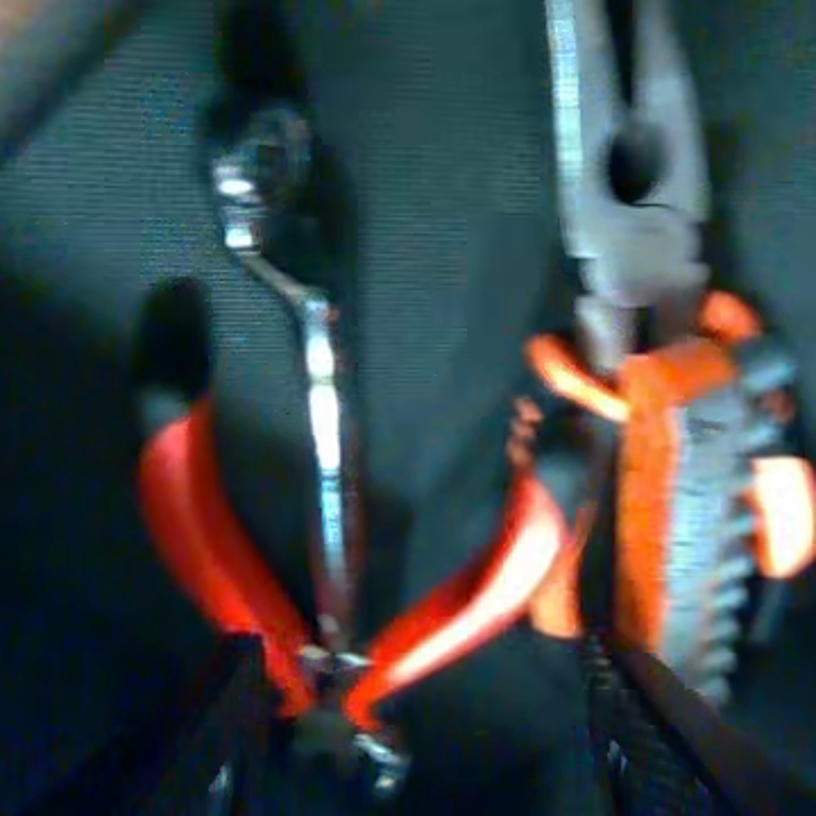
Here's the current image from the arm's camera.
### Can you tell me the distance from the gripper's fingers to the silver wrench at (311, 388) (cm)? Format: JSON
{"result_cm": 5.1}

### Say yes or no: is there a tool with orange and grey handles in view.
Yes, there is a pliers-like tool with orange and grey handles on the right.

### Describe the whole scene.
Several hand tools lie on a dark surface, seen in a blurry close-up. A tool with spread red handles sits at the lower left with a shiny metal wrench-like tool between them, and pliers with orange and grey handles are on the right. Dark gripper fingers reach in from the bottom edge.

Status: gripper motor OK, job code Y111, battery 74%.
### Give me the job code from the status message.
The job code is Y111.

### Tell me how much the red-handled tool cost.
I can't tell its price from a photo.

